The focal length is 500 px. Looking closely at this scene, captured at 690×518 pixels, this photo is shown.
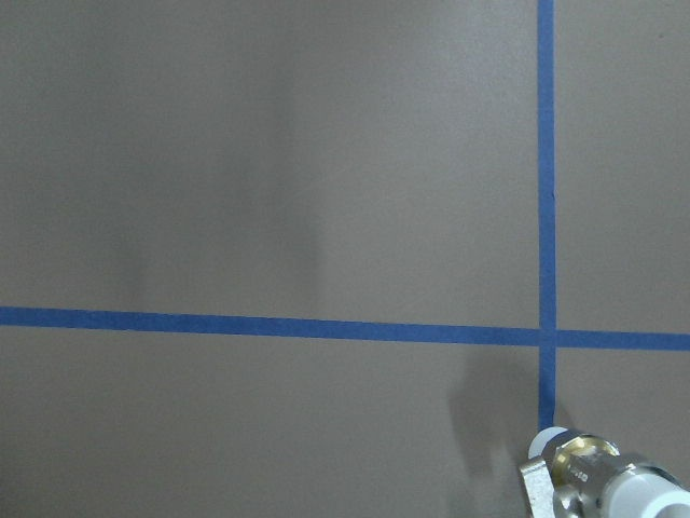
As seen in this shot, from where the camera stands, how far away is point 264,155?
0.286 meters

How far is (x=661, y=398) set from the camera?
0.966ft

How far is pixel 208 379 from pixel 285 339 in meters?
0.047

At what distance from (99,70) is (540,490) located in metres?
0.317

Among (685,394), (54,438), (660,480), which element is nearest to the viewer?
(660,480)

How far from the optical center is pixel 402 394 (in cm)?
28.3

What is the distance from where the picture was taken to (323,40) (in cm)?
29.2

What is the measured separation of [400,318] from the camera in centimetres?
28.6

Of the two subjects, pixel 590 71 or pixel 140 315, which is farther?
pixel 590 71

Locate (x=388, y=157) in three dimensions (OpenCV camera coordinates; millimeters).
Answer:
(25, -60, 291)

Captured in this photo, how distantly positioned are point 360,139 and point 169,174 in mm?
110

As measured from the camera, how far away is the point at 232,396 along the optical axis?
0.907 ft

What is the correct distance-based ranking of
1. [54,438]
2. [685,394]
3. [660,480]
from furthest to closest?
[685,394]
[54,438]
[660,480]

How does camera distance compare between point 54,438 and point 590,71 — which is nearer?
point 54,438

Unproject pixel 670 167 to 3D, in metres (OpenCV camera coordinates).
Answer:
(0.198, -0.057, 0.303)

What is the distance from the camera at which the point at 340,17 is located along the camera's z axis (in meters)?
0.293

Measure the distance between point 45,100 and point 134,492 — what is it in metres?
0.221

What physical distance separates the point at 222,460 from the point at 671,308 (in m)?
0.275

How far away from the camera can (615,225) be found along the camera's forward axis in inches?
11.76

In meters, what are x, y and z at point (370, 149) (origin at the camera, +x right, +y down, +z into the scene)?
(0.015, -0.065, 0.290)

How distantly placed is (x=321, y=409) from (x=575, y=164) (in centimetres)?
20.7

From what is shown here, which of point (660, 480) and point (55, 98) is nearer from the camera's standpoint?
point (660, 480)

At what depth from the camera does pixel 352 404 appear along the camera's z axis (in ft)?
0.922
